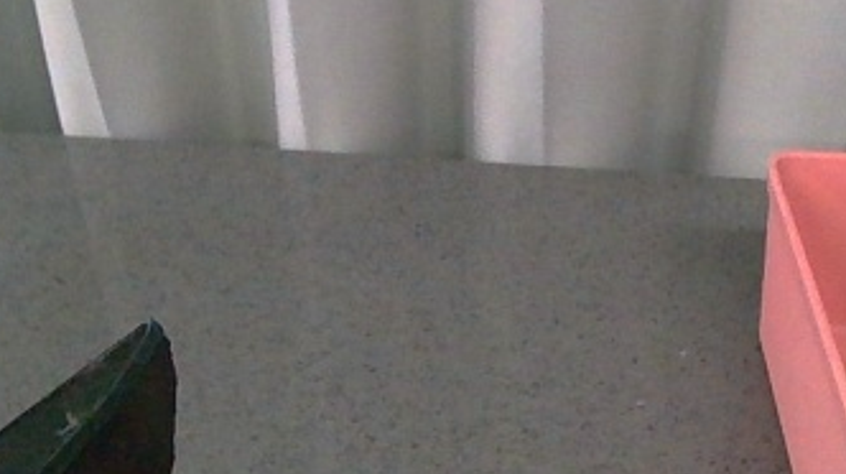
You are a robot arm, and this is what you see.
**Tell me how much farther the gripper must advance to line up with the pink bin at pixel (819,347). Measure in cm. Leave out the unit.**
20.9

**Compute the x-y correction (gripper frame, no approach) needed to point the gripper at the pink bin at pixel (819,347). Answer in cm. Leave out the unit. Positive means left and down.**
-11.1, 18.8

